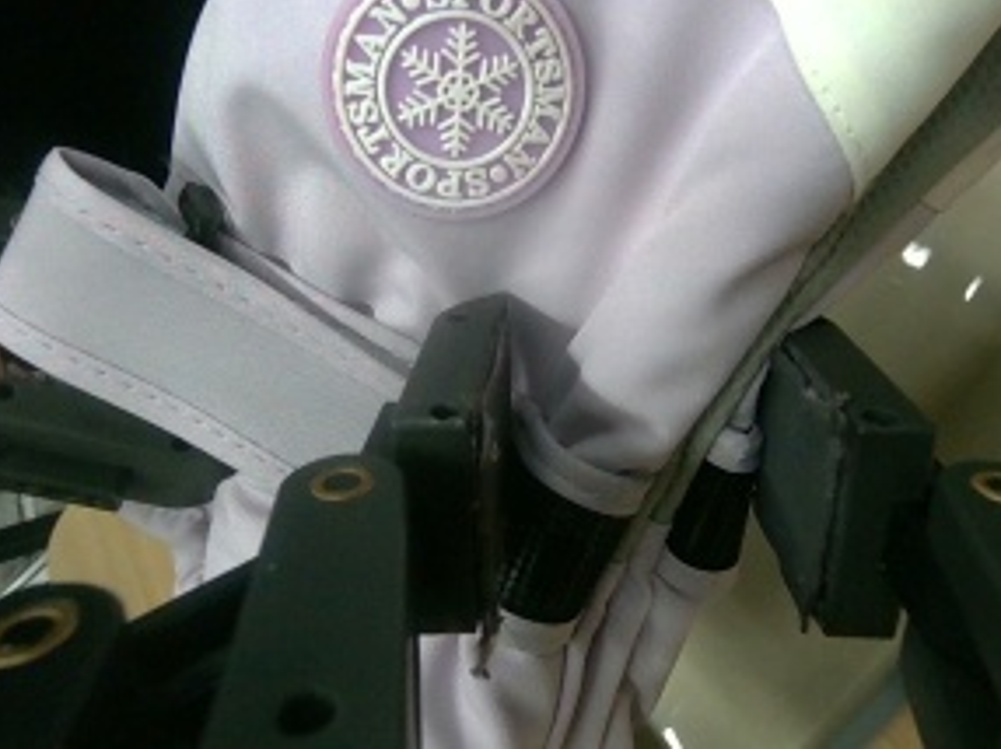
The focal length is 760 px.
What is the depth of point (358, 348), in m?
0.096
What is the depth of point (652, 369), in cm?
8.5
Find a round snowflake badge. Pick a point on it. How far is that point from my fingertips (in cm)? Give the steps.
Where the fingertips would meet: at (611, 372), depth ≈ 11.2 cm
Round snowflake badge: at (456, 78), depth ≈ 8.4 cm
Ahead = object depth - fingertip depth = 8.4 - 11.2 = -2.8 cm
Right of the fingertips ≈ -1.9 cm
Down from the fingertips ≈ -3.4 cm
Distance = √(ahead² + right² + down²) = √((-2.8)² + (-1.9)² + (-3.4)²) = 4.8 cm
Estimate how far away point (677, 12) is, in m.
0.079
